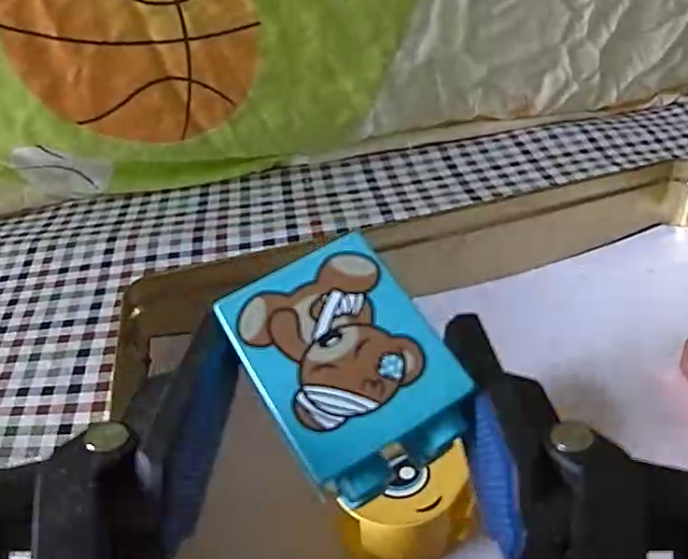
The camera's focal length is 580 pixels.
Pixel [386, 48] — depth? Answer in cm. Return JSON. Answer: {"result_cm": 33.2}
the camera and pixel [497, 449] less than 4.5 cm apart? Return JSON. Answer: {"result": false}
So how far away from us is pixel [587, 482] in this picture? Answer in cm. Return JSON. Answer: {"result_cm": 7.1}
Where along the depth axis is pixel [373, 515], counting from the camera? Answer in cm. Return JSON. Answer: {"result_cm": 14.6}
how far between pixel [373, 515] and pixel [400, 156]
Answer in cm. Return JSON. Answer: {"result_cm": 29.1}
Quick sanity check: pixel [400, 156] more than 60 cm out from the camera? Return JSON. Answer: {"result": false}
